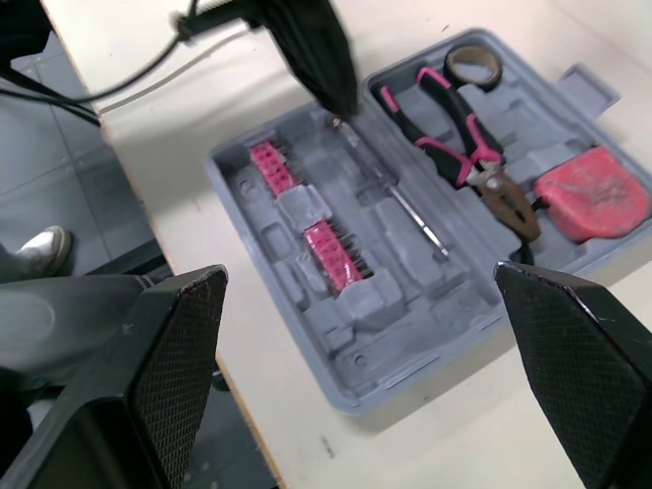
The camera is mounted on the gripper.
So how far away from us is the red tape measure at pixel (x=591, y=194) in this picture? Looks like 246 mm.
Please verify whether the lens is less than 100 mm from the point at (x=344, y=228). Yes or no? no
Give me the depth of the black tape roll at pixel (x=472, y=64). Roughly 314 mm from the viewpoint.
